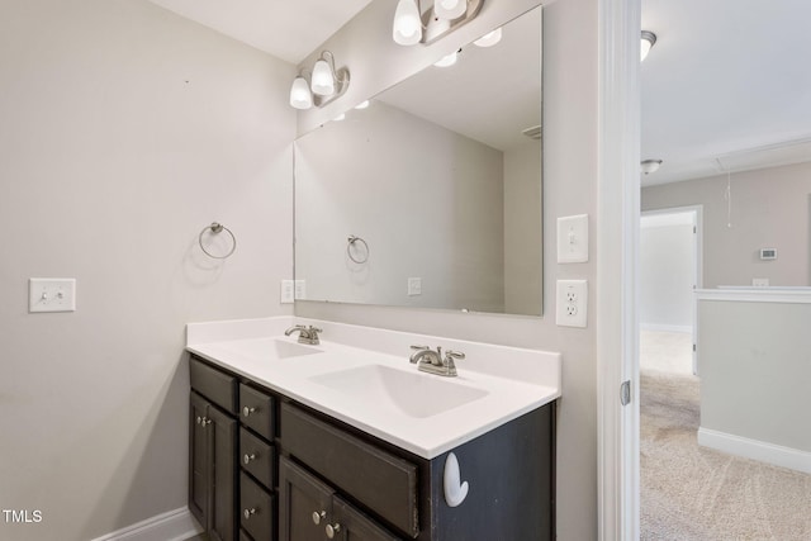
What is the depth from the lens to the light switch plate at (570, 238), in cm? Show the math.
Opposite edges: (572, 215), (572, 263)
Actual size across the view ≈ 13.0 cm
Size in pixels = 263 - 215 = 48 px
Focal length ≈ 380 px
Distance from the camera = focal length × actual size / size in pixels = 380 × 13.0 / 48 = 102.9 cm
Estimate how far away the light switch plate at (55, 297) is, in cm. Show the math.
Opposite edges: (28, 295), (76, 295)
Actual size across the view ≈ 17.7 cm
Size in pixels = 76 - 28 = 48 px
Distance from the camera = focal length × actual size / size in pixels = 380 × 17.7 / 48 = 140.1 cm
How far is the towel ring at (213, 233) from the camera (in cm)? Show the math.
Opposite edges: (197, 241), (237, 241)
Actual size across the view ≈ 19.0 cm
Size in pixels = 237 - 197 = 40 px
Distance from the camera = focal length × actual size / size in pixels = 380 × 19.0 / 40 = 180.5 cm
